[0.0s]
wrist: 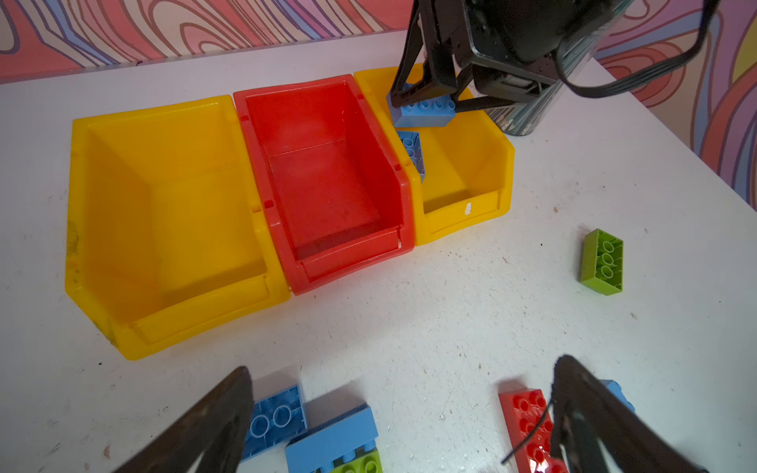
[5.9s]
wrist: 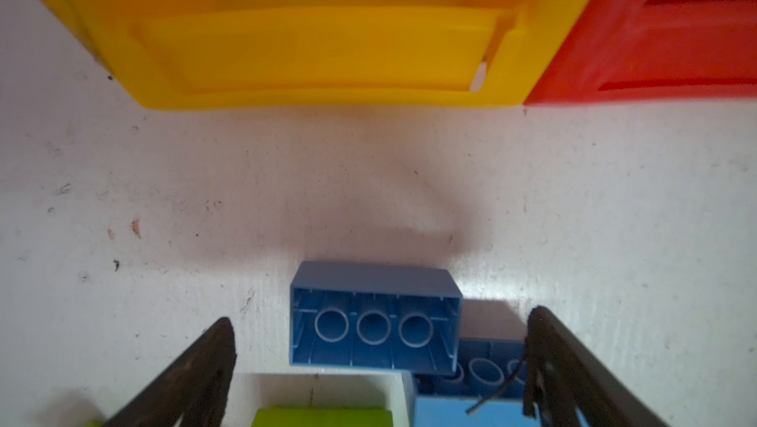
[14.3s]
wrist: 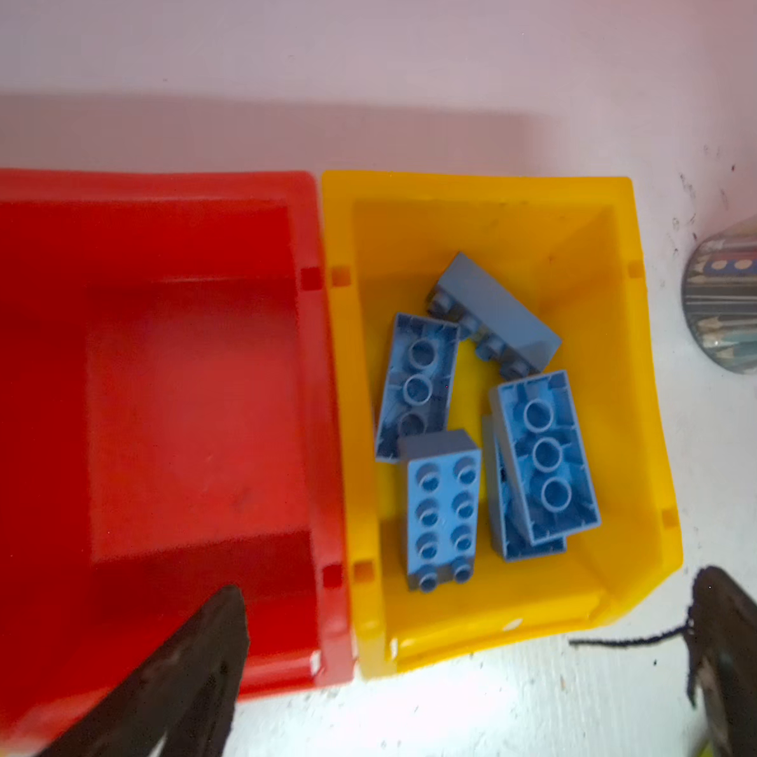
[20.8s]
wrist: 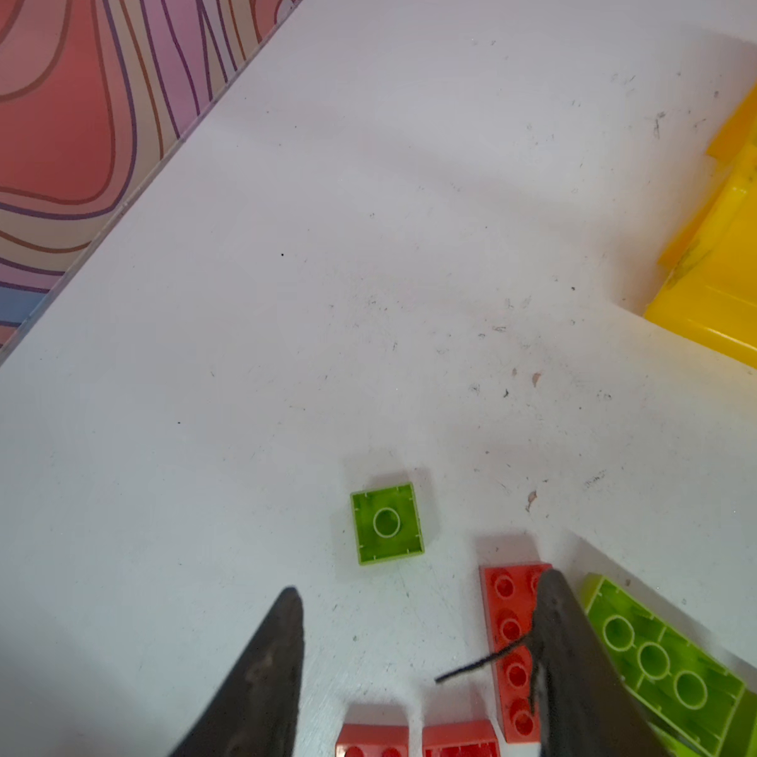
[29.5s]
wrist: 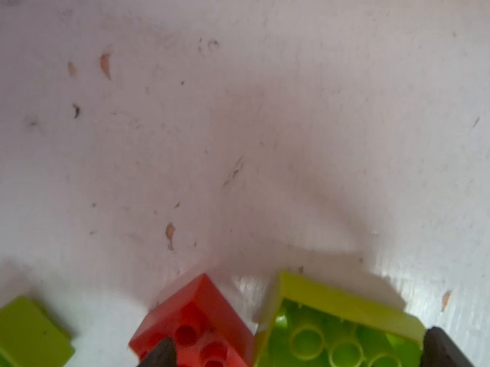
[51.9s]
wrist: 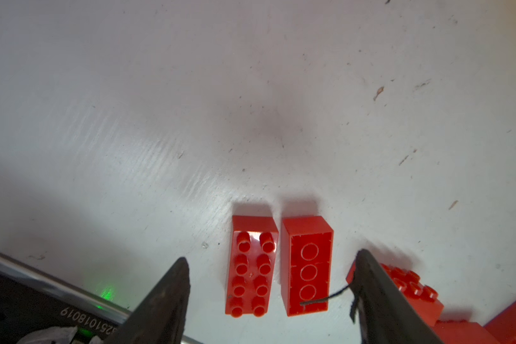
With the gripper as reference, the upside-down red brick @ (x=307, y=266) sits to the right.
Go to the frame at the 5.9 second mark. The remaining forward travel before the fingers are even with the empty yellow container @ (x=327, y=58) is twenty-two millimetres.
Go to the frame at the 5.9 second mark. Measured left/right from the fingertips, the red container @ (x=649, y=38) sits seventy-four millimetres to the right.
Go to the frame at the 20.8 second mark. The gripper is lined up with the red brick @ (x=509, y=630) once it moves fifty-nine millimetres to the right and ninety-five millimetres down.
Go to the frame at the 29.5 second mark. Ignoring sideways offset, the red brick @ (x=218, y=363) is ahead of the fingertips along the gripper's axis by ten millimetres.
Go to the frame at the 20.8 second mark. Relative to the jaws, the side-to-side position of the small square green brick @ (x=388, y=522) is five millimetres to the right.
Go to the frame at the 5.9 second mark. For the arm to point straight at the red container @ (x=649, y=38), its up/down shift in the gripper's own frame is eighty-five millimetres up.
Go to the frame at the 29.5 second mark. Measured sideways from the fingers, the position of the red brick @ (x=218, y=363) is twenty-one millimetres to the left.
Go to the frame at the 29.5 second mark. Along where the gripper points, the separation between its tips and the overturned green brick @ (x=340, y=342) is nine millimetres.
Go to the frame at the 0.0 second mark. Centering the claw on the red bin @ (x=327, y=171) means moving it sixty millimetres to the left and six millimetres up.
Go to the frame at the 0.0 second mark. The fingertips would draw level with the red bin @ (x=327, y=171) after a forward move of two hundred fifty-three millimetres.
